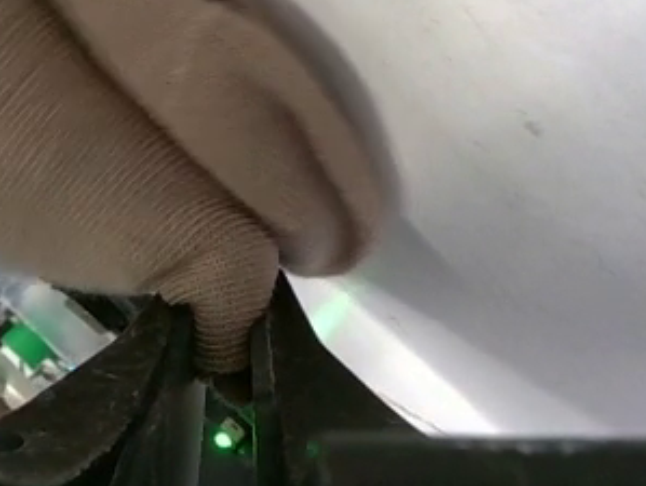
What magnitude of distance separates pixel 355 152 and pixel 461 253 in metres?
0.024

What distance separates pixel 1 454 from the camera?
69 millimetres

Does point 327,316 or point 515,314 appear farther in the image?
point 327,316

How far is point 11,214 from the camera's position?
10.8cm

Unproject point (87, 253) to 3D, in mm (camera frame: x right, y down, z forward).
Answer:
(-31, 1, 111)

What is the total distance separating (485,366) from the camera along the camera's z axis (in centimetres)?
14.9

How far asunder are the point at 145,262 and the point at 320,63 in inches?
1.37

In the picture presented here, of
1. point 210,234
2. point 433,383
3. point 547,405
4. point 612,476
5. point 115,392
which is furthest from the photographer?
point 433,383

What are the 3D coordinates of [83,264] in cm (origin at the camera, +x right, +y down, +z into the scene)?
(-3.2, 0.3, 11.3)

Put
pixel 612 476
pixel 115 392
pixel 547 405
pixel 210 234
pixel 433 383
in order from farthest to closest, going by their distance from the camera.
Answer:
pixel 433 383 > pixel 547 405 > pixel 210 234 > pixel 115 392 > pixel 612 476

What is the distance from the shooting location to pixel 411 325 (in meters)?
0.157

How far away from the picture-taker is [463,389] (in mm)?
166

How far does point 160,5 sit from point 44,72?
0.056 feet

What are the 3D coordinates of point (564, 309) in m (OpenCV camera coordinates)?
(0.032, 0.009, 0.118)

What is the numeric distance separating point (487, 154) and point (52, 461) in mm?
60

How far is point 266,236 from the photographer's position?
11.7 centimetres

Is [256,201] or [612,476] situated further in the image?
[256,201]

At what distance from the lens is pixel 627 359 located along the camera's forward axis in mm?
117

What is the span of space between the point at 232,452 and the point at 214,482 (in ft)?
0.035

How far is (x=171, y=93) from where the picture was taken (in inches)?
4.17

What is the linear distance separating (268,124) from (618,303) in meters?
0.049

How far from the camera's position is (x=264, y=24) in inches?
4.14
